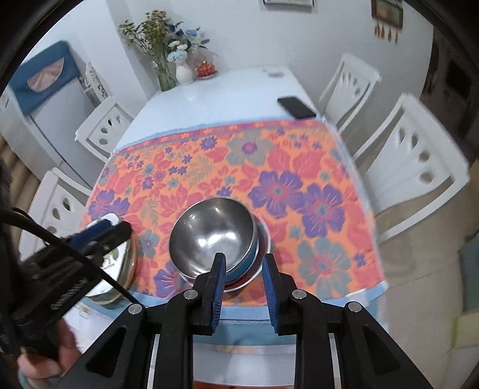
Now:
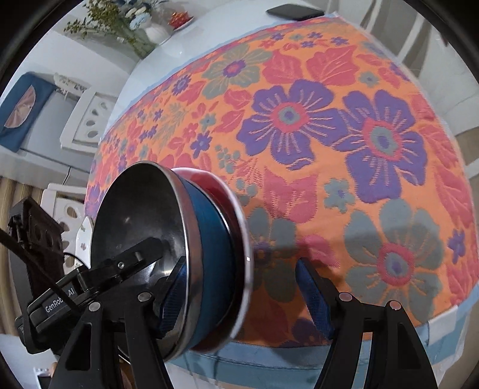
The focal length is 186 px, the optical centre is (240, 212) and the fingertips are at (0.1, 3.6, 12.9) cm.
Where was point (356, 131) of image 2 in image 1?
[309, 205]
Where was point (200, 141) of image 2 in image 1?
[223, 191]
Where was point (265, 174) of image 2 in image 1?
[261, 218]
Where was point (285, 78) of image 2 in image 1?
[279, 167]
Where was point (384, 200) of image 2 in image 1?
[317, 237]
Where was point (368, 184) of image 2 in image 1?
[310, 229]
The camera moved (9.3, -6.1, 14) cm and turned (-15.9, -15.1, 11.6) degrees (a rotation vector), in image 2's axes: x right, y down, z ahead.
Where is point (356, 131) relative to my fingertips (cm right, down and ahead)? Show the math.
Same point in image 1: (309, 205)
Lens distortion: too large to triangulate
Depth ≈ 12.9 cm
Right of the camera ≈ 10.2 cm
Down from the camera ≈ -7.2 cm
Offset = (right, down, depth) − fingertips = (10.2, -7.2, 12.9) − (0.1, 3.6, 12.9) = (10.1, -10.8, 0.0) cm
Is that point where the fingertips would close? no
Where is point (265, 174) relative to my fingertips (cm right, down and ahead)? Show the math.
Same point in image 1: (261, 218)
Lens distortion: small
Corrected for the turn = (261, 218) rotated by (15.9, 15.1, -11.6) degrees = (310, 154)
Shift in x = 310 − 265 = 45 px
Pixels from centre = 310 − 240 = 70 px
Depth = (focal length × move right − pixels from centre × move ahead) ÷ shift = (186 × 9.3 − 70 × 14) ÷ 45 = (1729.8 − 980) ÷ 45 = 749.8 ÷ 45 = 16.7 cm
Right of the camera = (x − centre x) × depth ÷ focal length = (265 − 240) × 16.7 ÷ 186 = 2.2 cm
Down from the camera = (y − centre y) × depth ÷ focal length = (174 − 212) × 16.7 ÷ 186 = -3.4 cm
Offset = (right, down, depth) − fingertips = (2.2, -3.4, 16.7) − (0.1, 3.6, 12.9) = (2.1, -7.0, 3.8) cm
Is that point where the fingertips would close? no
